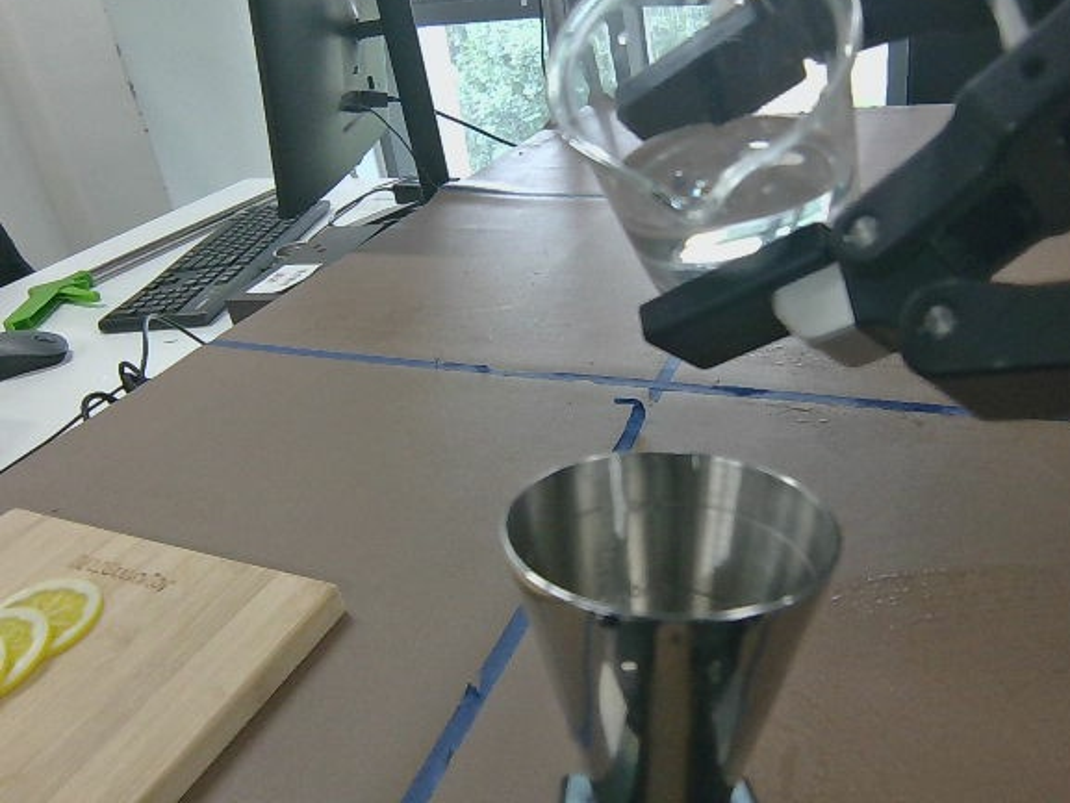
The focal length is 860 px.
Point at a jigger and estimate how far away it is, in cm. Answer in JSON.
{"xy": [674, 572], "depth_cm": 17.0}
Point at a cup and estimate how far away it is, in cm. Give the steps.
Pixel: (701, 62)
Edge pixels: (581, 153), (859, 32)
Apparent span = √((859 - 581)² + (153 - 32)²) = 303 px
Physical span ≈ 4.8 cm
Distance from the camera = focal length × physical span / apparent span = 860 × 4.8 / 303 = 13.6 cm
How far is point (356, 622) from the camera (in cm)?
41.3
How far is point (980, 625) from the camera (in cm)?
37.0
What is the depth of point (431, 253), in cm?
87.0
